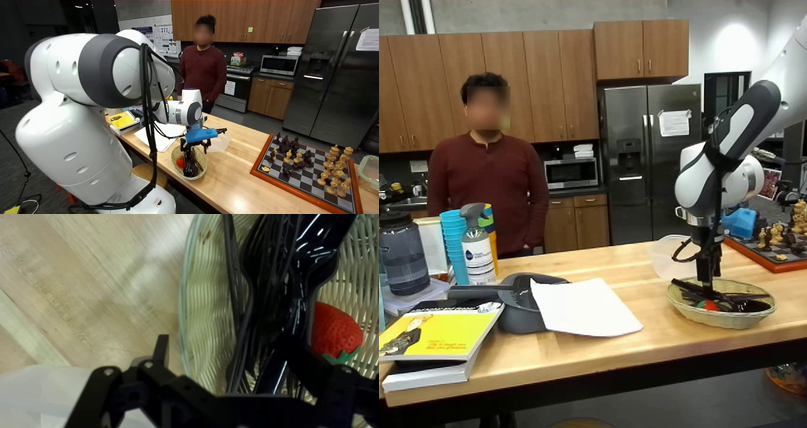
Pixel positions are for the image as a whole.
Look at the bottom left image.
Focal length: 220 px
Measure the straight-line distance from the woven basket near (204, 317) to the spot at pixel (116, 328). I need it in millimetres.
85mm
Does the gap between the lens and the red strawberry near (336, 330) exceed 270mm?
No
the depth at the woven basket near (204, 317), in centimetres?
19.7cm
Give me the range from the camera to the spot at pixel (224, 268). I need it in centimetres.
19.3cm
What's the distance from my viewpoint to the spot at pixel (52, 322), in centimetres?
20.7cm
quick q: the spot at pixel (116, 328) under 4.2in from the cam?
No
